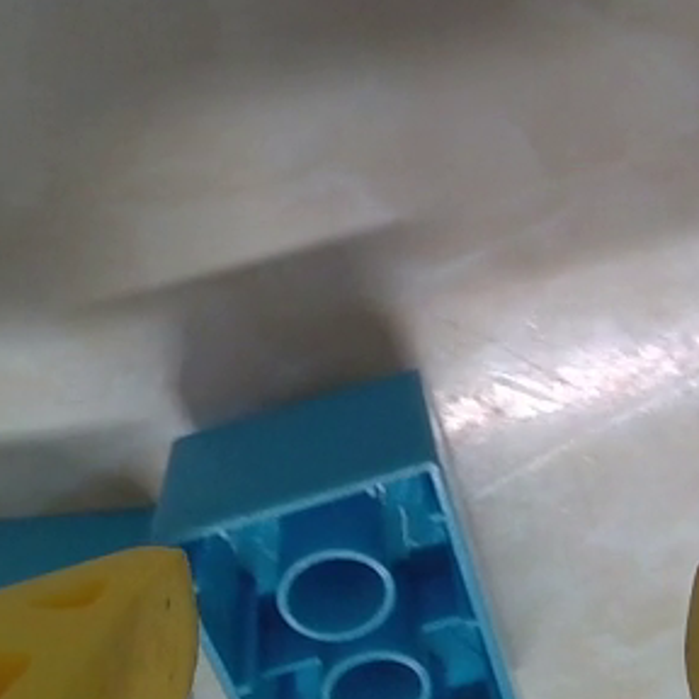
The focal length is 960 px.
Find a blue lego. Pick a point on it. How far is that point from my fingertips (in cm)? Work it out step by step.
Where the fingertips would meet: pixel (446, 601), depth ~ 9.4 cm
Blue lego: pixel (348, 634), depth ~ 10.8 cm
Ahead = object depth - fingertip depth = 10.8 - 9.4 = 1.4 cm
Right of the fingertips ~ -1.1 cm
Down from the fingertips ~ 0.9 cm
Straight-line distance = sqrt(ahead**2 + right**2 + down**2) = sqrt(1.4**2 + (-1.1)**2 + 0.9**2) = 2.0 cm
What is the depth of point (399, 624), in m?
0.111
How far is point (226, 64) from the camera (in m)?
0.104
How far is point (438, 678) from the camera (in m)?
0.116
